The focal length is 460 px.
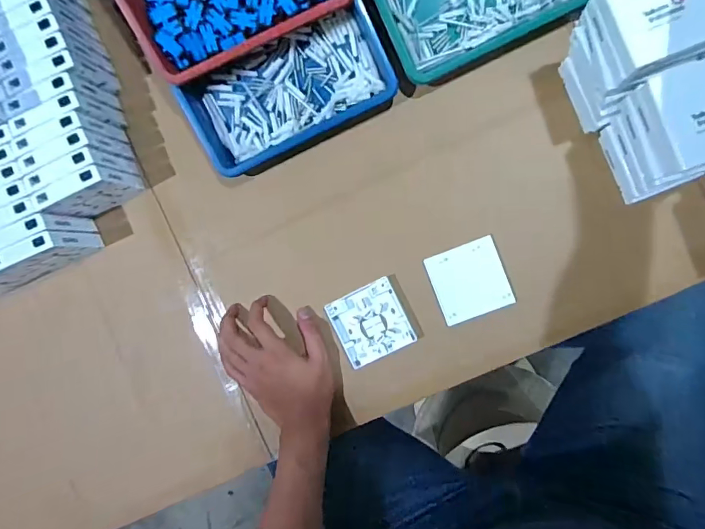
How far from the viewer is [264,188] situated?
58.4cm

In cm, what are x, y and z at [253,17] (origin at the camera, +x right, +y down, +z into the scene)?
(-10.9, -27.6, 51.7)

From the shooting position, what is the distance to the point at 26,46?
1.740 feet

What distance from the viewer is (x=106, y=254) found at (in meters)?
0.621

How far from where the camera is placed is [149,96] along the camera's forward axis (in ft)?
1.984

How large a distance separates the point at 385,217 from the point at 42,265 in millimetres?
438

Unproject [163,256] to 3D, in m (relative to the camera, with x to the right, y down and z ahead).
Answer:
(-0.243, -0.010, 0.611)

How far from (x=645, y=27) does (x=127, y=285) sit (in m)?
0.649

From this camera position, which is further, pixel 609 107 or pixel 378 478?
pixel 378 478

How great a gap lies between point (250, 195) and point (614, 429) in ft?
1.719

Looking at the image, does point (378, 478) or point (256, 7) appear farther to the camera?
point (378, 478)

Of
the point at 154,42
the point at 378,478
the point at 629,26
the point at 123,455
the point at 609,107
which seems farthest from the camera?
the point at 123,455

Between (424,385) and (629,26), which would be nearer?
(629,26)

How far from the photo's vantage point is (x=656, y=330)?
52.2cm

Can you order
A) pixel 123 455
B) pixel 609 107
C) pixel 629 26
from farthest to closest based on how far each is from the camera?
pixel 123 455
pixel 609 107
pixel 629 26

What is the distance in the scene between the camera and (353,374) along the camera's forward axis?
582mm

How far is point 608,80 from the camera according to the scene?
1.385ft

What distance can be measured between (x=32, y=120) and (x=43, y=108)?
2.0cm

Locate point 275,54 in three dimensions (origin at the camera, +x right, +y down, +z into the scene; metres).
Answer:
(-0.091, -0.251, 0.553)

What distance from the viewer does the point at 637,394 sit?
1.689 feet

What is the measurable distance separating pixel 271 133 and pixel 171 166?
142mm

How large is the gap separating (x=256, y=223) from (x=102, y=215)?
205 mm

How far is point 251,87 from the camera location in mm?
560
